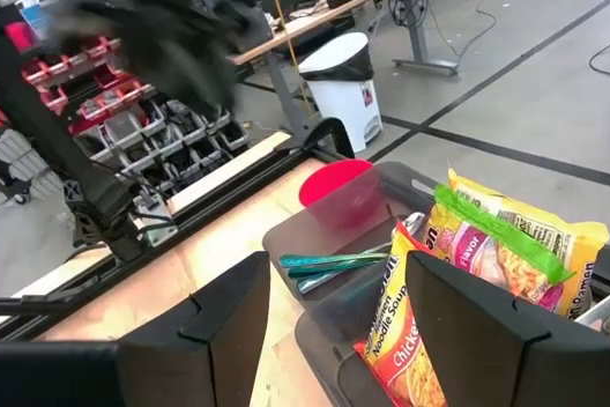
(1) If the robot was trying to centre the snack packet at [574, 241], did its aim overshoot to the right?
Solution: no
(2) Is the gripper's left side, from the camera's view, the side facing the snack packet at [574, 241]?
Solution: no
